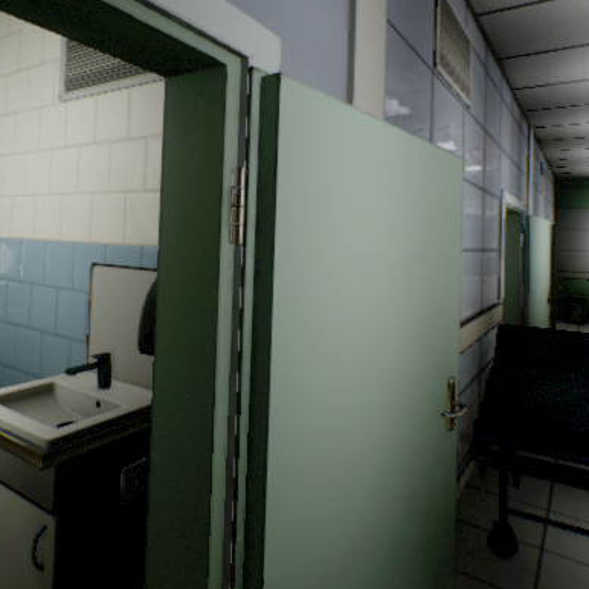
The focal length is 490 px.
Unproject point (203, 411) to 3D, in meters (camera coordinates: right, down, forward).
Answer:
(-0.22, 0.27, 1.19)

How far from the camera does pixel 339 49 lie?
1609 millimetres

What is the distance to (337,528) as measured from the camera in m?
1.54

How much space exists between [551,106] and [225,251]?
19.6 feet

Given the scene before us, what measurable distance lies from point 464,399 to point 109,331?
2.61m

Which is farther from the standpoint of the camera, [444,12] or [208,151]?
[444,12]

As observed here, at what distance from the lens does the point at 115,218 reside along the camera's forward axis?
2229 millimetres

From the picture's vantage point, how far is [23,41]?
8.28 ft

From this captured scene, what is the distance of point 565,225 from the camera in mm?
12192

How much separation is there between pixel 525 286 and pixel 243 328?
601cm

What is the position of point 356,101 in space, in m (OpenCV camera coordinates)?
(0.21, -0.69, 1.68)

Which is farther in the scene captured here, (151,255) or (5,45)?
(5,45)

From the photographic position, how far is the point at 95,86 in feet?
7.30

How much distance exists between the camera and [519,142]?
6.10m

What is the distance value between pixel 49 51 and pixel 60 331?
1.56 m

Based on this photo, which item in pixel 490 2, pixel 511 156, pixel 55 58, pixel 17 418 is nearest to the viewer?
pixel 17 418

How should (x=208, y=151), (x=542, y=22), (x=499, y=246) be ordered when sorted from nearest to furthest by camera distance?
(x=208, y=151) → (x=542, y=22) → (x=499, y=246)

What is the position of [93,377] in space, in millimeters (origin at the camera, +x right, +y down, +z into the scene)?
(-934, 372, 2227)

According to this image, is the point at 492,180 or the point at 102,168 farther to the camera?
the point at 492,180

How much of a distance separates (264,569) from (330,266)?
743mm

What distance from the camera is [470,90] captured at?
3465mm

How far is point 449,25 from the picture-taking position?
9.36ft

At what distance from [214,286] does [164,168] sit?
34 centimetres
